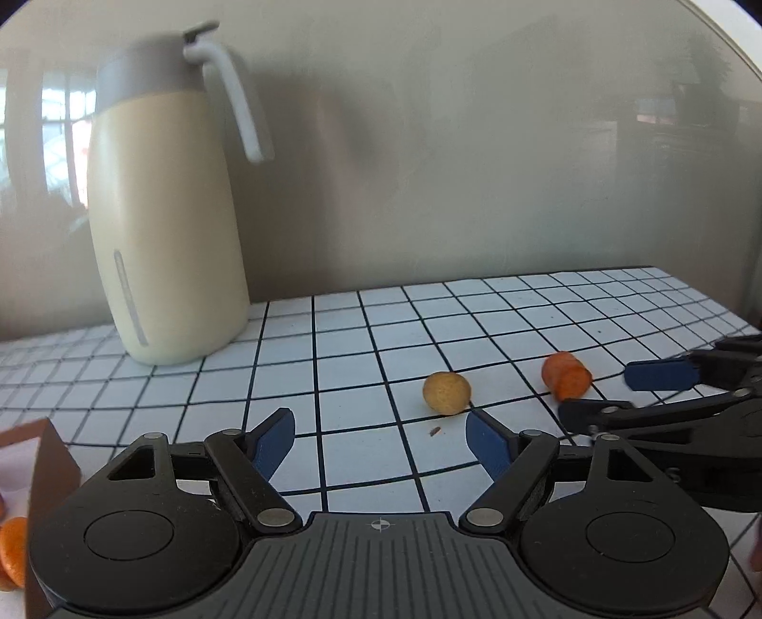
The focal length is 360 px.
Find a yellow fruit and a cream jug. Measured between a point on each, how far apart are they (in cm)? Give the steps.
Yellow fruit: pixel (446, 393), depth ≈ 19.5 cm
Cream jug: pixel (162, 229), depth ≈ 21.3 cm
Gap in the image plane ≈ 21.9 cm
Depth gap = 21.3 − 19.5 = 1.8 cm
Distance = √(gap in the image plane² + depth gap²) = √(21.9² + 1.8²) = 22.0 cm
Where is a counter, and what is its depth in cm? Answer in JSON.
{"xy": [476, 314], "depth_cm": 31.5}
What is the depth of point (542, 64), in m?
0.310
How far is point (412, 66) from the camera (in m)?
0.302
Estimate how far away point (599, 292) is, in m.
0.351
